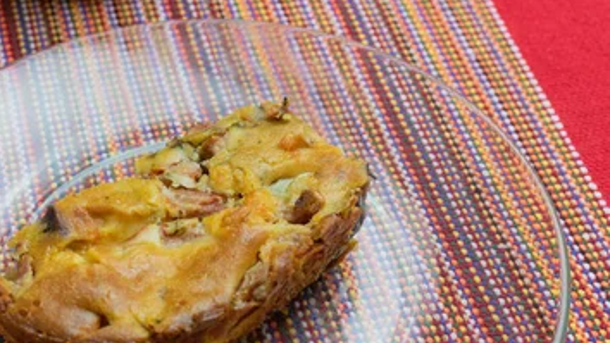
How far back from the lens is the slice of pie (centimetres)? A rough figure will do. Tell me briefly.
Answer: That's 53 centimetres.
